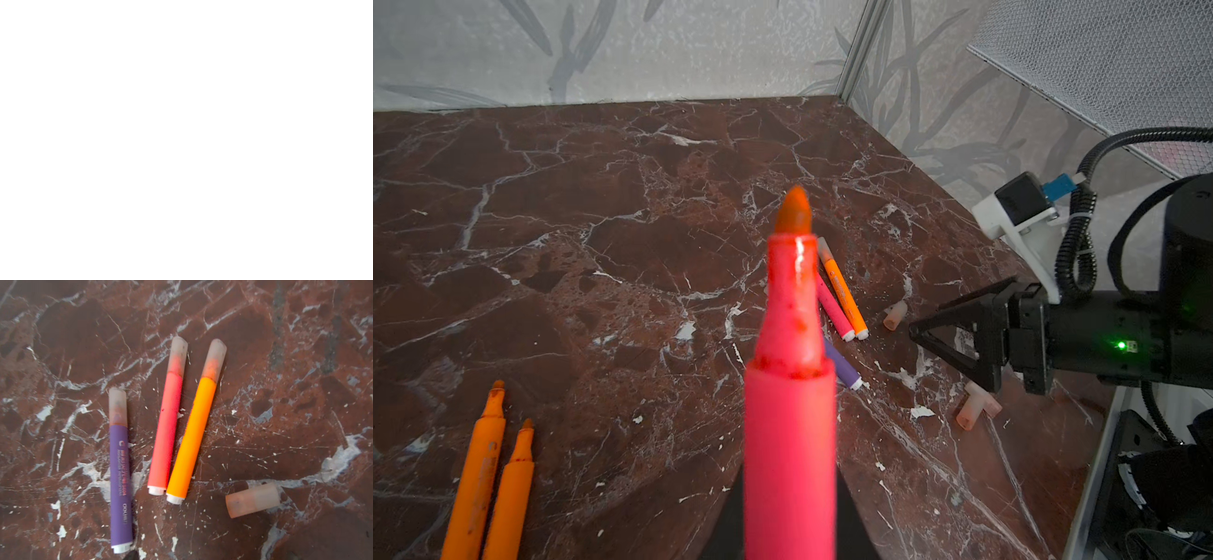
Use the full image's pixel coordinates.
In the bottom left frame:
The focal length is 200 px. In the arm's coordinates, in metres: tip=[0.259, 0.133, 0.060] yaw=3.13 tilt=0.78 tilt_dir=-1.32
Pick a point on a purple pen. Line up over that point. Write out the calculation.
Purple pen: pixel (120, 480)
Spot straight below the gripper: (224, 542)
Gap right in the picture ≈ -0.083 m
Gap up in the picture ≈ 0.044 m
Picture right, in the arm's axes = (cos(yaw), sin(yaw)) = (cos(3.13), sin(3.13)) = (-1.000, 0.012)
Picture up, in the arm's axes = (-sin(yaw), cos(yaw)) = (-0.012, -1.000)
Move = gap right · picture right + gap up · picture up = -0.083 · (-1.000, 0.012) + 0.044 · (-0.012, -1.000) = (0.082, -0.045) m
New position = tip + move = (0.259, 0.133) + (0.082, -0.045) = (0.341, 0.088) m
Length of the move = √(0.082² + (-0.045)²) = 0.094 m
Lined up to begin with (within 0.02 m)? 0.094 ≥ 0.02, so no
